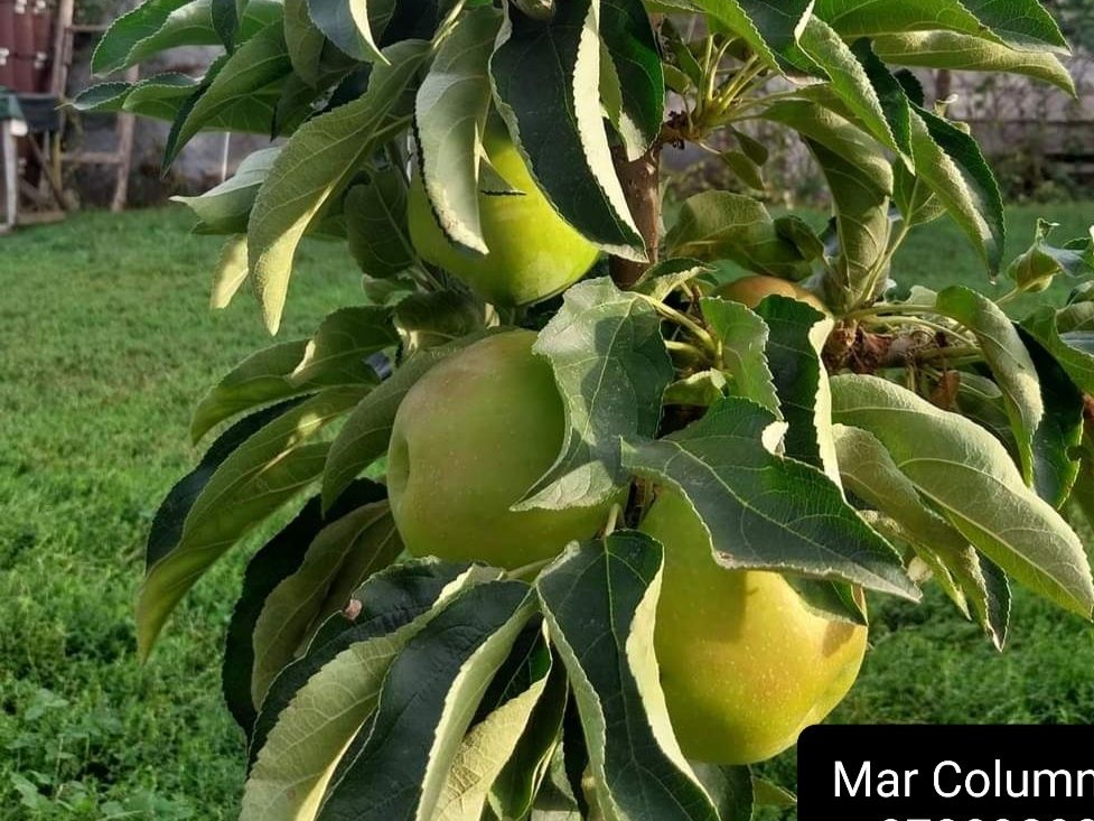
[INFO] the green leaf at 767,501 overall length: 0.091 m
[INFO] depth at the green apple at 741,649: 0.694 m
